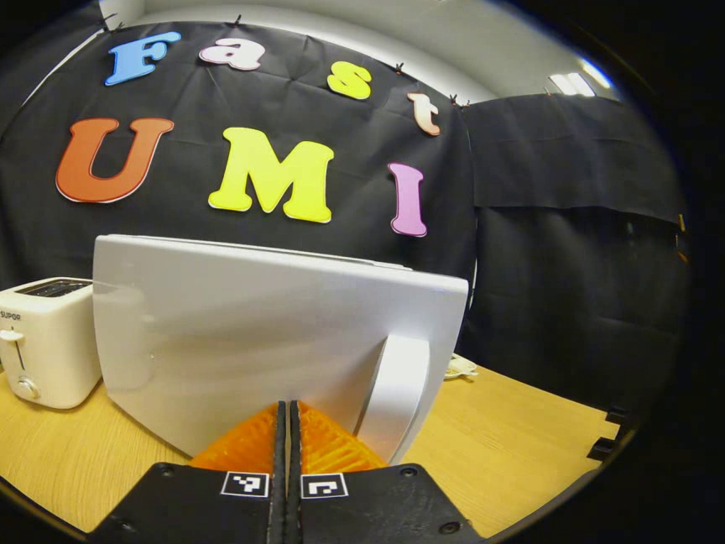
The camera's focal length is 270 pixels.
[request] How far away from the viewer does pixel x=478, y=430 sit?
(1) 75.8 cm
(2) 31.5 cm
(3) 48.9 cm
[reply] 2
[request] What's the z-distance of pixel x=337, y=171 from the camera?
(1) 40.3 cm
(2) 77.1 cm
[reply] 2
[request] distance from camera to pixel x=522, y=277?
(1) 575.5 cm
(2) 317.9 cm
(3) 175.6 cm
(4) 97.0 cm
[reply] 4
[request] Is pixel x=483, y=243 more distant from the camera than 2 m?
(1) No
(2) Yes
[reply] 1
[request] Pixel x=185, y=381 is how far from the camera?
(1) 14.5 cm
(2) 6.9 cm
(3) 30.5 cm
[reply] 1
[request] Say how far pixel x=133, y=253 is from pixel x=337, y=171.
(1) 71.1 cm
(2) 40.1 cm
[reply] 1
